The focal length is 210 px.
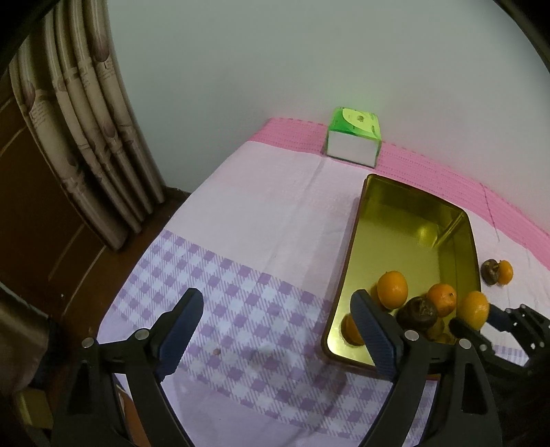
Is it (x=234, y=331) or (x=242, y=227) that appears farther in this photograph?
(x=242, y=227)

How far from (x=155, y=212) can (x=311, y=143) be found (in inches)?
37.36

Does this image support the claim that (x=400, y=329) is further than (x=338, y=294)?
No

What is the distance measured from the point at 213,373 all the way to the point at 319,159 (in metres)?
0.357

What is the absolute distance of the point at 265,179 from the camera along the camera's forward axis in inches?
12.90

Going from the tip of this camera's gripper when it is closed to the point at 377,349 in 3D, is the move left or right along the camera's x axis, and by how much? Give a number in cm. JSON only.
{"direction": "right", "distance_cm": 4.4}

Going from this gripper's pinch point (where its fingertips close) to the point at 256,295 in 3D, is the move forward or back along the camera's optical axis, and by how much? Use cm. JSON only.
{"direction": "forward", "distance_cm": 8.6}

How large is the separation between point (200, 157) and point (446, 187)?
762 millimetres

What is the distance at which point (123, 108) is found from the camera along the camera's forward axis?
0.582 metres

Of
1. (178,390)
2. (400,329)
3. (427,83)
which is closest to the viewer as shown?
(400,329)

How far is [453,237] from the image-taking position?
239 mm

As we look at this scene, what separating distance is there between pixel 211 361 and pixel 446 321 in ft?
0.894

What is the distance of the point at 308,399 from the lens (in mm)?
152

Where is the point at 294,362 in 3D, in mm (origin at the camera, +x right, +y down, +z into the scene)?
(17, 123, 175)

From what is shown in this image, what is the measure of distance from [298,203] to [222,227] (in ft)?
0.360

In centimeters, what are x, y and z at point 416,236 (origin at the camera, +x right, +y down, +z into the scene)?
(19.8, 0.5, 25.2)

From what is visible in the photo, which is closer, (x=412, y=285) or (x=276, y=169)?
(x=412, y=285)

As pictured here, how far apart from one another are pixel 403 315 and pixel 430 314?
3.1 cm

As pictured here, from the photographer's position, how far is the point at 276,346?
18.5cm

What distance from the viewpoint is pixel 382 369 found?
6.5 cm

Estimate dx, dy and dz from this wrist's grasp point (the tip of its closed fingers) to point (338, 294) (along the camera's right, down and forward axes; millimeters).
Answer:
(52, 17, 37)

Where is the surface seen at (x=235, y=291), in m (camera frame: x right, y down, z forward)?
(-0.044, 0.063, 0.220)

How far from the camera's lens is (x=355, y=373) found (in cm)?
16.4

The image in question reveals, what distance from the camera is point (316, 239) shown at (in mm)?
257

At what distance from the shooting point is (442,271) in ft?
0.715

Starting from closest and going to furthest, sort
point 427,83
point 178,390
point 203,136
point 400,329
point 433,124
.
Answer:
point 400,329 < point 178,390 < point 427,83 < point 433,124 < point 203,136

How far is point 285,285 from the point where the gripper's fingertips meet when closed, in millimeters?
95
